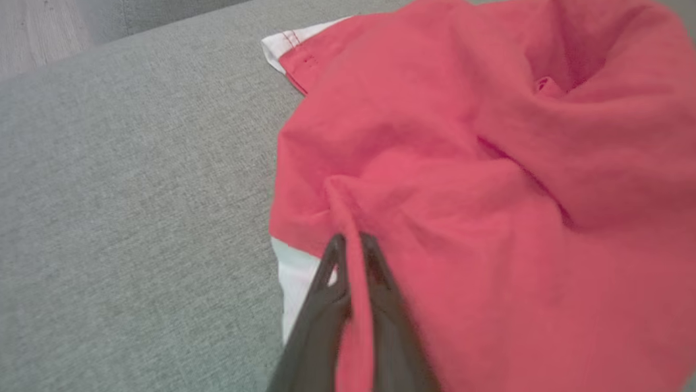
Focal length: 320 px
How far is the spot at (132, 330) from me, looking through this camera, in cm? Format: JSON

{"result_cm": 12.0}

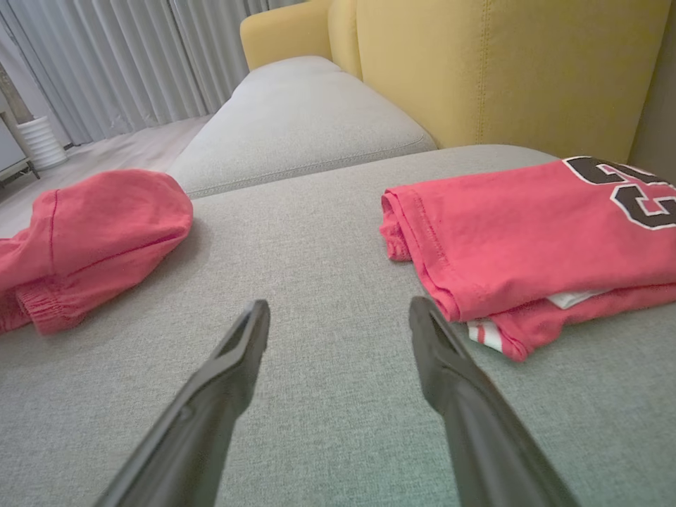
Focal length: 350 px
How far is the spot at (171, 122) from me, looking through this camera, in cm? Format: JSON

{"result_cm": 354.8}

